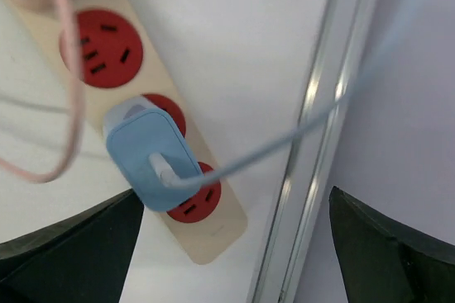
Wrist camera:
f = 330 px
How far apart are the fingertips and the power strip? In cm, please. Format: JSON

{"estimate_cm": 7.8}

